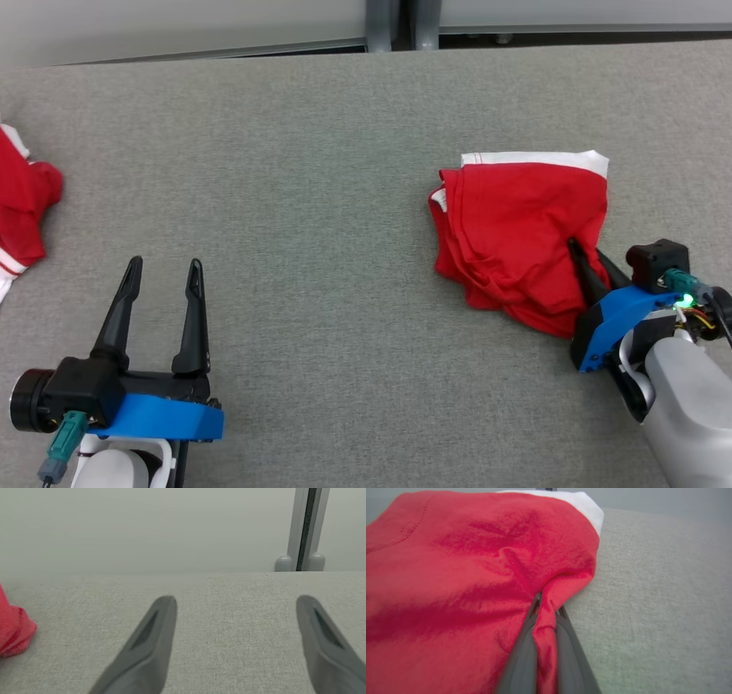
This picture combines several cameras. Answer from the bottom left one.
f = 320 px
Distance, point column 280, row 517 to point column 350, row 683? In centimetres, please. 63.9 centimetres
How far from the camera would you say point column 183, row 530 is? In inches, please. 26.6 inches
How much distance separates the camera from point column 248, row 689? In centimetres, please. 20.9 centimetres
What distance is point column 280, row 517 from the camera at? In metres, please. 0.652 metres
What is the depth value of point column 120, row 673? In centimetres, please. 7.9 centimetres
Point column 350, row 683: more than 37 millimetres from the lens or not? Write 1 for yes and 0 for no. 1
